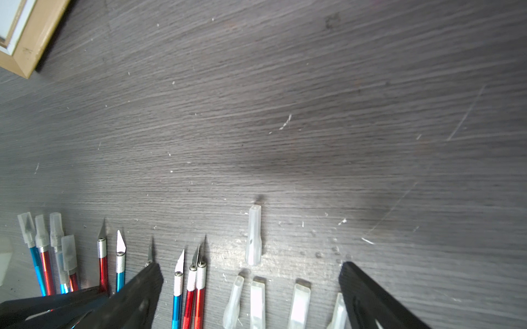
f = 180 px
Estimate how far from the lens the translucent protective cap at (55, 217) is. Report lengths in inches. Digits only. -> 9.5
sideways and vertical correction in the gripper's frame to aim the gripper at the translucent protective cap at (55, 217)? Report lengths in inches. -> 10.4 left, 3.0 down
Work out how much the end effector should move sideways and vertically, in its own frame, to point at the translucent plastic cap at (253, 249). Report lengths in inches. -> 0.1 left, 1.1 down
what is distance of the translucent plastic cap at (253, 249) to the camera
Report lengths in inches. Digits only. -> 5.5
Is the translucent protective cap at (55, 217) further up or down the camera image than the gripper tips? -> up
